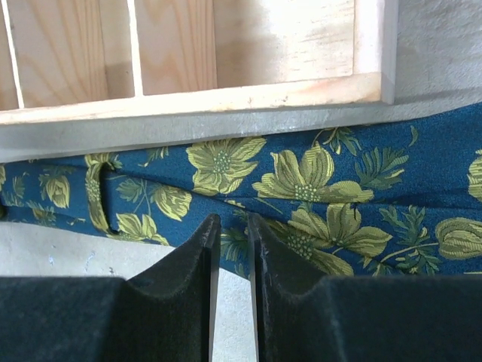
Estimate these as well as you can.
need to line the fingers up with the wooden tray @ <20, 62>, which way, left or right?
left

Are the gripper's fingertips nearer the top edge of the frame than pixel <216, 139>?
no

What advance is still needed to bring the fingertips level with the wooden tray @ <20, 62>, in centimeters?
5.4

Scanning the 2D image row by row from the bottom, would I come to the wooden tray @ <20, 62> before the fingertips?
no

